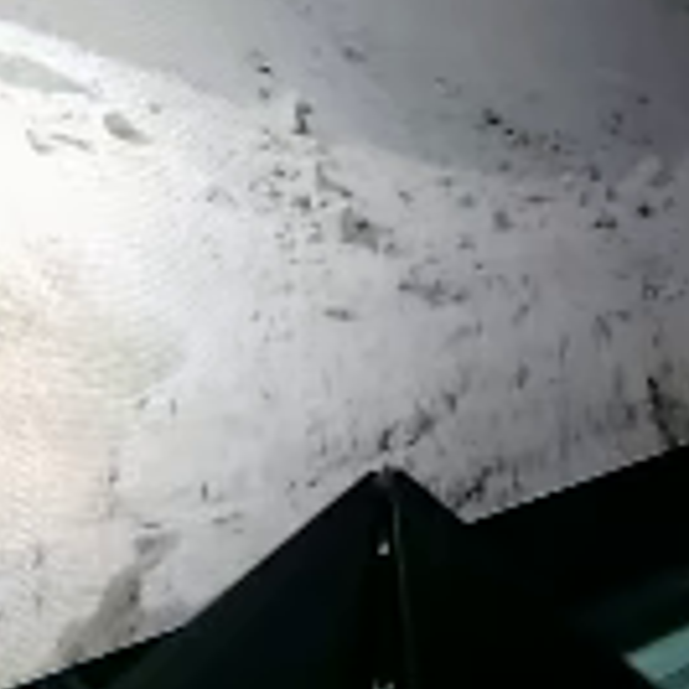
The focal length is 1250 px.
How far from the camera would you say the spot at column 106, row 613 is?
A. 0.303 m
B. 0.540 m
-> A.
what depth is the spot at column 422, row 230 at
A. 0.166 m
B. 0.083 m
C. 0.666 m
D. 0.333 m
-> D.
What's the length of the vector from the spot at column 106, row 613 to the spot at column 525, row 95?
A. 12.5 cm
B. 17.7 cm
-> B.
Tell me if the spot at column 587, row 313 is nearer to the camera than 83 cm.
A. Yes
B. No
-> A.
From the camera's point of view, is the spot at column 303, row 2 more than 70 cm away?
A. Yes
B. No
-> B.
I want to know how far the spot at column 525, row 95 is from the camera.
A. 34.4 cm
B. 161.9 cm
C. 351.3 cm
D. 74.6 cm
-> A.
